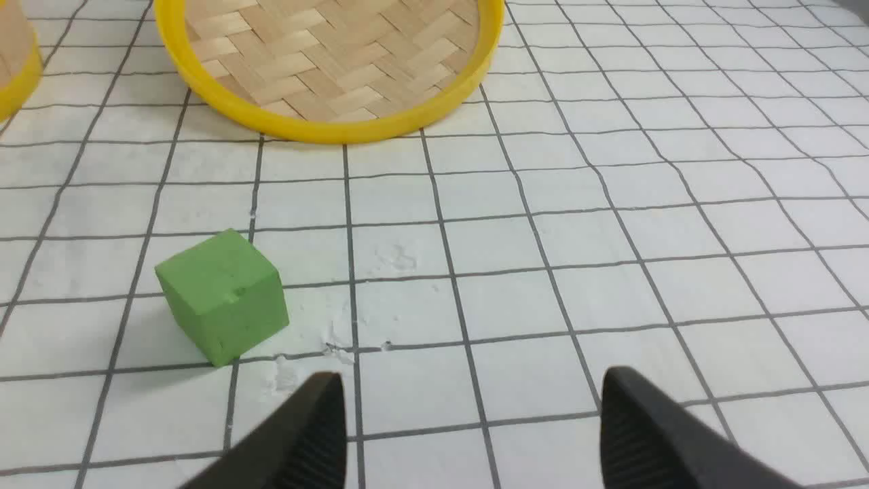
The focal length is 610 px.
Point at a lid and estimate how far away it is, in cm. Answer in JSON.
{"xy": [325, 60], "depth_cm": 39.4}
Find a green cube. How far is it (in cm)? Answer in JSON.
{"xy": [223, 293], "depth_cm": 22.6}
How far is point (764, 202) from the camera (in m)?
0.340
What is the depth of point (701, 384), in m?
0.251
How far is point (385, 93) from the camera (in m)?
0.382
